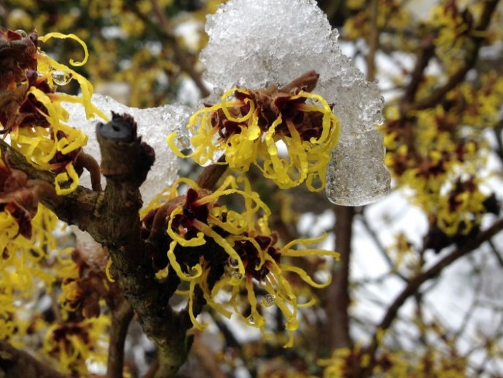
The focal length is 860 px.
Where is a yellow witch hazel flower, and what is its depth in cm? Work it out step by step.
Position in the image: (230, 251)
Opposite edges: (156, 199), (306, 306)
Size in pixels = √((306 − 156)² + (306 − 199)²) = 184 px
Real size ≈ 3.5 cm
Depth = focal length × real size / size in pixels = 860 × 3.5 / 184 = 16.4 cm
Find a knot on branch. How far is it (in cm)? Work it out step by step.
Position in the image: (123, 150)
Opposite edges: (111, 113), (139, 185)
Size in pixels = √((139 − 111)² + (185 − 113)²) = 77 px
Real size ≈ 1.3 cm
Depth = focal length × real size / size in pixels = 860 × 1.3 / 77 = 14.5 cm
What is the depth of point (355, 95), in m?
0.167
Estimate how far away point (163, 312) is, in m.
0.168
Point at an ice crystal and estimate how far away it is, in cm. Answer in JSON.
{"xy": [292, 52], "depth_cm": 16.9}
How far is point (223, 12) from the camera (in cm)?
17.9
